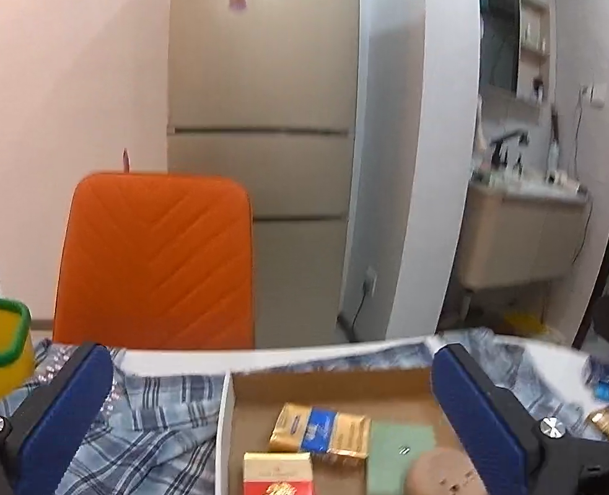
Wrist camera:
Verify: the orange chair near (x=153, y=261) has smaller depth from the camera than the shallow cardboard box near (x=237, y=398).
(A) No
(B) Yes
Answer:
A
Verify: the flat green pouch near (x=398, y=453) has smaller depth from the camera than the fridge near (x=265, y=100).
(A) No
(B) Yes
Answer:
B
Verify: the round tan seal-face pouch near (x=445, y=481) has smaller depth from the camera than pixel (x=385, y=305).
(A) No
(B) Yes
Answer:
B
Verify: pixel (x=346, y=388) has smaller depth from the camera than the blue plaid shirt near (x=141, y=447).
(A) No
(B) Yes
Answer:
A
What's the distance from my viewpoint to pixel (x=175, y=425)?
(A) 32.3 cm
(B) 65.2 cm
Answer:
A
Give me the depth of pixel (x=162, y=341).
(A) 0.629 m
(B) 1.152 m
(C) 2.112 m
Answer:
A
